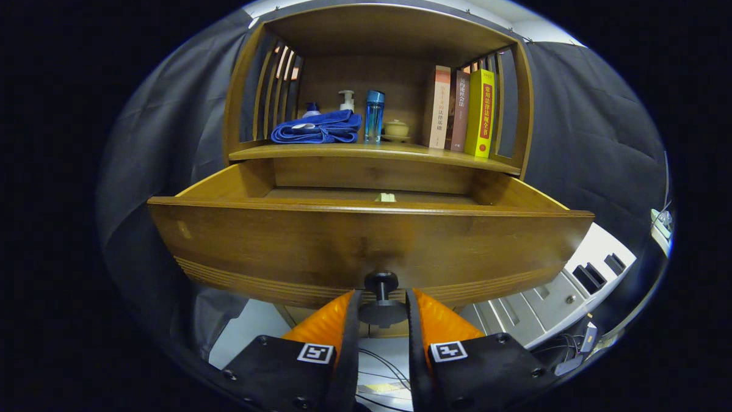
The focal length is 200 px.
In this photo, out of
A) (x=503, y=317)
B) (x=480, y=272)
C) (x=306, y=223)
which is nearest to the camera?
(x=306, y=223)

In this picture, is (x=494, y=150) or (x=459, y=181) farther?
(x=459, y=181)

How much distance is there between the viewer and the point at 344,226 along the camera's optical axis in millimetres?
132

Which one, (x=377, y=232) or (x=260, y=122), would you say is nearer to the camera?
(x=377, y=232)

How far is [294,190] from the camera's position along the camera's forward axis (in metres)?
0.45

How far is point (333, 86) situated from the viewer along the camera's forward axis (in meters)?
0.54

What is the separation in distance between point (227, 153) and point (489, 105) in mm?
574

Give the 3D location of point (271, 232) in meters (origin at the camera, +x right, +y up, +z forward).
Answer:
(-0.070, -0.022, 0.136)

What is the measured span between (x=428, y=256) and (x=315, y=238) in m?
0.09

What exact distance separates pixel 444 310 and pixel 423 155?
0.26 meters

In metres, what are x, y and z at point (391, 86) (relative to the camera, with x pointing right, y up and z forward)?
(0.074, 0.455, 0.543)

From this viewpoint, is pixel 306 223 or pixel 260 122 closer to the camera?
pixel 306 223

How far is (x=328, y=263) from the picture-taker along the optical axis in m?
0.15

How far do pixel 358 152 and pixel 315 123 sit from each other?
18.3 centimetres

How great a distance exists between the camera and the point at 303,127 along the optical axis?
372 mm

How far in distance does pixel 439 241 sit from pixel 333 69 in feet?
2.28

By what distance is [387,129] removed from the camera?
0.55 metres

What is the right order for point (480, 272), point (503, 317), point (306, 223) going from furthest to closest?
point (503, 317)
point (480, 272)
point (306, 223)

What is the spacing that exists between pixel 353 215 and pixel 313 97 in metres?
0.63

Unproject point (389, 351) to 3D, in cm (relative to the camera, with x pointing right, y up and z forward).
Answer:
(8.3, -68.6, 60.3)

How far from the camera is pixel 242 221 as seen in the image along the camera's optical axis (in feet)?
0.44

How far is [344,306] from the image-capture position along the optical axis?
0.12 metres

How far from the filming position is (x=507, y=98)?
0.68 m
